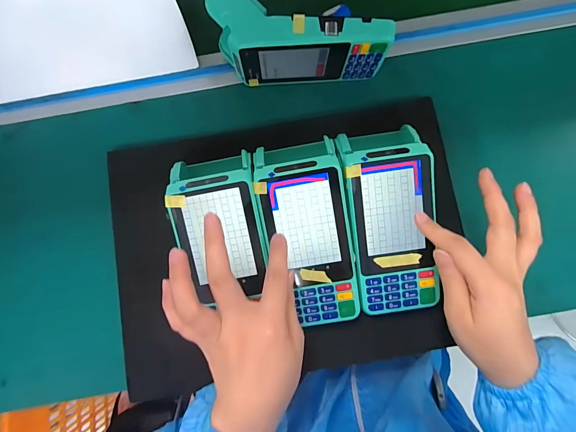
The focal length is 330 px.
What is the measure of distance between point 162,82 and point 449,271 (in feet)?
1.184

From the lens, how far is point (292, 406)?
0.371 metres

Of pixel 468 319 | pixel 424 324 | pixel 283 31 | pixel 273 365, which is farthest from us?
pixel 424 324

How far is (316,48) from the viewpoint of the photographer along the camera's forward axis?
301 millimetres

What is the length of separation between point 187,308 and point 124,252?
0.523ft

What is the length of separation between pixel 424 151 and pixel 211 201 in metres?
0.186

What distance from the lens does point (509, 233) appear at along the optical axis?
10.17 inches

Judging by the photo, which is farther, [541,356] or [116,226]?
[116,226]

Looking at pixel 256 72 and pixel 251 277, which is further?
pixel 256 72

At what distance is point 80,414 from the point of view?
0.841m

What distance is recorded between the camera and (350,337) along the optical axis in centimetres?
32.1

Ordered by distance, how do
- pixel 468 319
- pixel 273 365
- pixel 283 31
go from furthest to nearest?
pixel 283 31 → pixel 468 319 → pixel 273 365

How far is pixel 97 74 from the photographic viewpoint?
0.656 metres

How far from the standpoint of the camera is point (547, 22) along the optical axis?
369mm

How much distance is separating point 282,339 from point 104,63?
69.8cm

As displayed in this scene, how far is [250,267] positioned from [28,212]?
0.525 meters

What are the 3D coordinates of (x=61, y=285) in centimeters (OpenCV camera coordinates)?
(-52.0, 16.1, 75.4)

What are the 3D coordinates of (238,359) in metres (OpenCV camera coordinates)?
(-0.035, 0.102, 0.233)

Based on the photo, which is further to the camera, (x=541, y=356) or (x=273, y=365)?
(x=541, y=356)

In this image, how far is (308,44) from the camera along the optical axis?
0.294 meters

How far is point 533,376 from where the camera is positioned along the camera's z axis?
249 millimetres

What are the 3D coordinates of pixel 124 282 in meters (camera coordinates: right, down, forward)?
(-0.165, 0.067, 0.331)
